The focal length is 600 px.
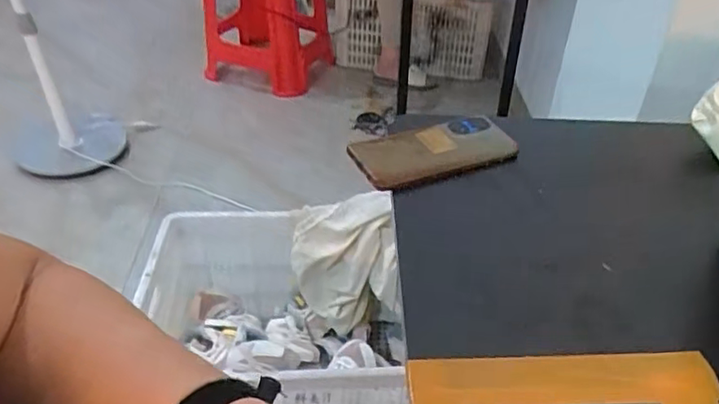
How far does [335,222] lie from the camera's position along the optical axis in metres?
1.184

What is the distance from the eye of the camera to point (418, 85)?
2.149 metres

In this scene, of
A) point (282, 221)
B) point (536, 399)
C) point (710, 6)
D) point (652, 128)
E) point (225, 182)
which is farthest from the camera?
point (225, 182)

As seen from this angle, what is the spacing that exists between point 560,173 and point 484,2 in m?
1.382

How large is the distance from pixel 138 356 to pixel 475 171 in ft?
1.182

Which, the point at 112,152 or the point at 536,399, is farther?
the point at 112,152

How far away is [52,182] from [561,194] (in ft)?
5.602

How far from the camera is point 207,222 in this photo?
4.065 feet

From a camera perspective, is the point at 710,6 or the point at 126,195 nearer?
the point at 710,6

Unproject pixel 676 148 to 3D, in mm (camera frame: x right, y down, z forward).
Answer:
(357, -61, 636)

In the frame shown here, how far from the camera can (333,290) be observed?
119.6 cm

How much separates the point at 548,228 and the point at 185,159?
1.487 meters

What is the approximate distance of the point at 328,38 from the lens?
224.5 centimetres

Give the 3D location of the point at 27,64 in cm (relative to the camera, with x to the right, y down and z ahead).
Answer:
(-131.8, -54.5, 262.3)

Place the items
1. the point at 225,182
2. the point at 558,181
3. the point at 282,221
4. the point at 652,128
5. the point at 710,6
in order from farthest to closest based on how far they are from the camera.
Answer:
the point at 225,182, the point at 282,221, the point at 710,6, the point at 652,128, the point at 558,181

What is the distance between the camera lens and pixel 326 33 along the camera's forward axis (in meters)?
2.205

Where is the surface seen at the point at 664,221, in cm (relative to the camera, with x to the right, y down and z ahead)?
(28.9, 1.9, 53.4)

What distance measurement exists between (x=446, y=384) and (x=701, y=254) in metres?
0.287

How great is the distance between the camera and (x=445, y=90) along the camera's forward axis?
2230 millimetres

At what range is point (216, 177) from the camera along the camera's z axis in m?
1.796

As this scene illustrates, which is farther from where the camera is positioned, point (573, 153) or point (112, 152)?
point (112, 152)

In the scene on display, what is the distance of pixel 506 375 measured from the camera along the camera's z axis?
0.393 metres

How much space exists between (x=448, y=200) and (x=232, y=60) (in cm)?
179.4
